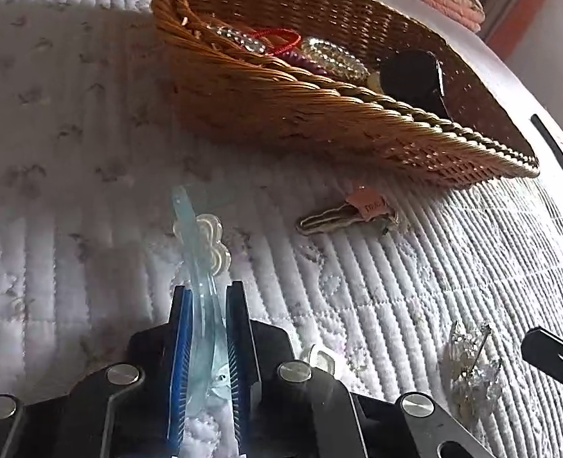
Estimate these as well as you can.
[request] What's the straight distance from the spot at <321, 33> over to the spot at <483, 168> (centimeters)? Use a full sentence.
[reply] Measured point to point, the spot at <321, 33> and the spot at <483, 168> are 16.4 cm apart.
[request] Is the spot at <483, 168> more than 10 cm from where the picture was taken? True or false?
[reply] true
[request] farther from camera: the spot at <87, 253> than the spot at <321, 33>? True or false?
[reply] false
